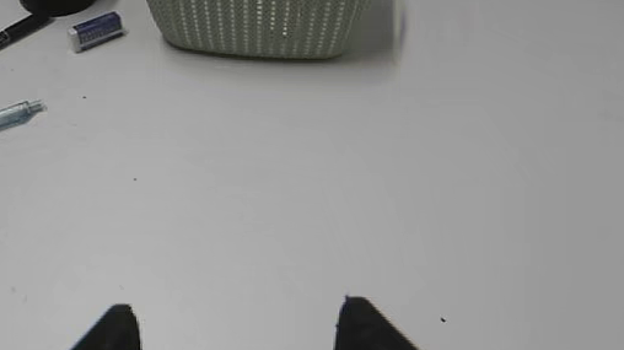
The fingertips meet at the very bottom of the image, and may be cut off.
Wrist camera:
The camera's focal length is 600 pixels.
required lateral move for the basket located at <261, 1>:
right
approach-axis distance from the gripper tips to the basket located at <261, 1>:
41.0 cm
